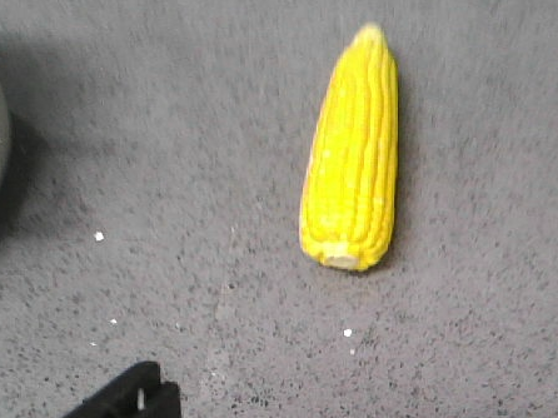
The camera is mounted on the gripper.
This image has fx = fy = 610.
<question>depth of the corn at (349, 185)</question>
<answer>It's roughly 32.7 centimeters from the lens.</answer>
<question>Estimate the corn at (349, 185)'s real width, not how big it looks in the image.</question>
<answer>Best guess: 4.8 centimeters.</answer>
